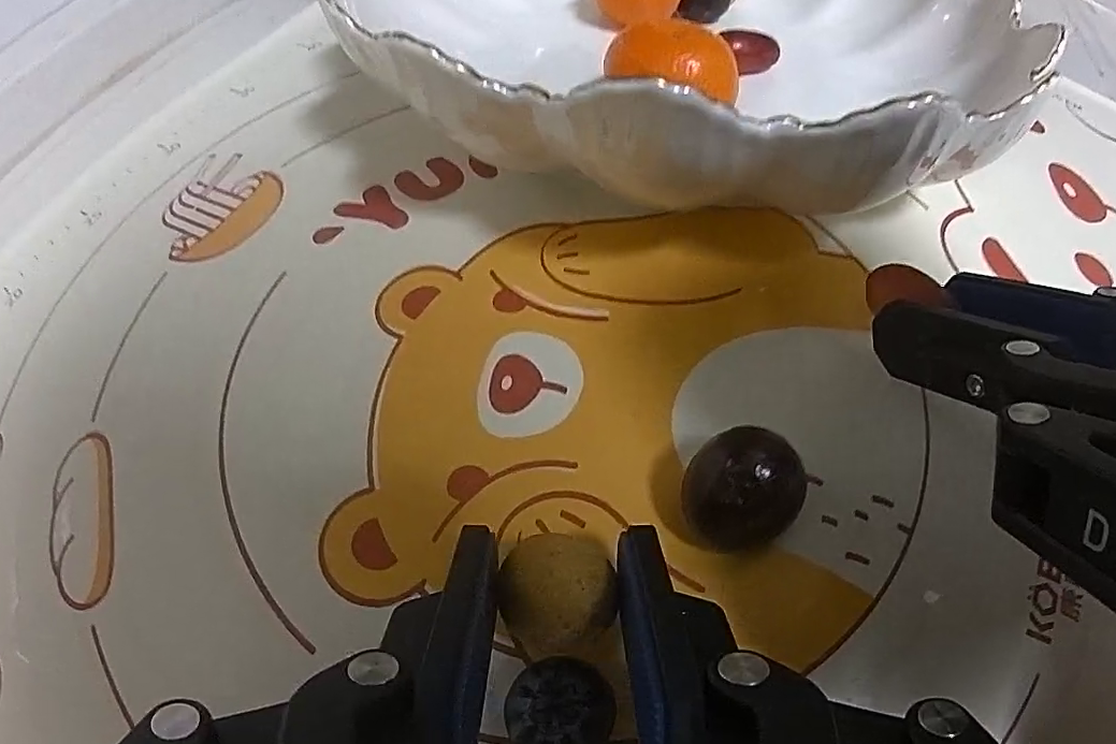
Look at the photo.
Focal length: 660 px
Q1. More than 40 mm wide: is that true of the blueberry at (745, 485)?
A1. No

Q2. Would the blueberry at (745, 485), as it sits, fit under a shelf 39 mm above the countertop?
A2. Yes

